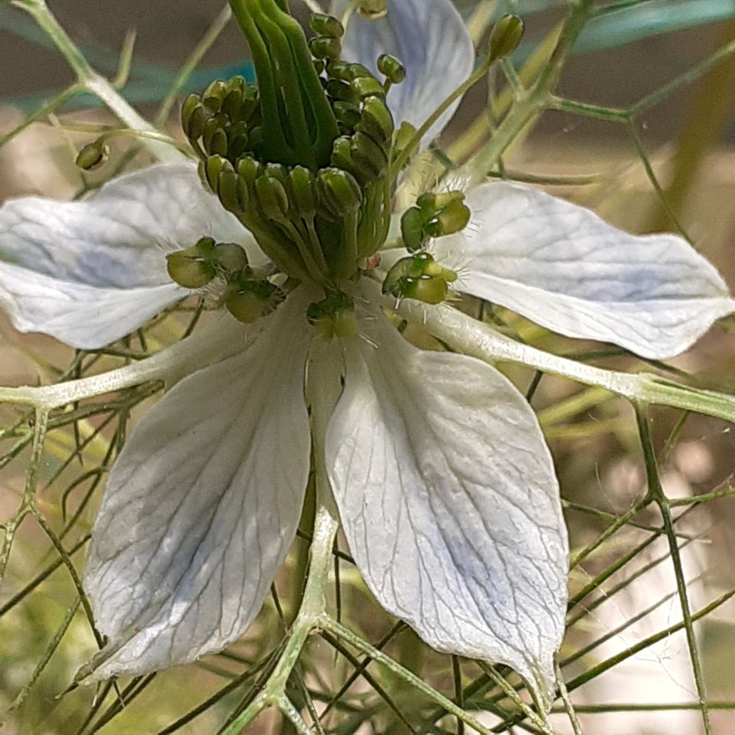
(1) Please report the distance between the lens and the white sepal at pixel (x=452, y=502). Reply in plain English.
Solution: The white sepal at pixel (x=452, y=502) sits 7 cm from the camera.
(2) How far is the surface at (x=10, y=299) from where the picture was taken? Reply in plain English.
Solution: The depth of the surface at (x=10, y=299) is 7 cm.
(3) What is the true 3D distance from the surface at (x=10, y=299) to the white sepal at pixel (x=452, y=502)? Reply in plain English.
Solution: The real-world distance between the surface at (x=10, y=299) and the white sepal at pixel (x=452, y=502) is approximately 2 cm.
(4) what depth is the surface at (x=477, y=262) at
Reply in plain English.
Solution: The distance from the camera to the surface at (x=477, y=262) comes out to 7 cm.
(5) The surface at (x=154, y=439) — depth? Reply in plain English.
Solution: Measured from the camera, the surface at (x=154, y=439) is 7 cm away.
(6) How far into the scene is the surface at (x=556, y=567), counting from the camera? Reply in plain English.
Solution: The distance between the lens and the surface at (x=556, y=567) is 6 cm.
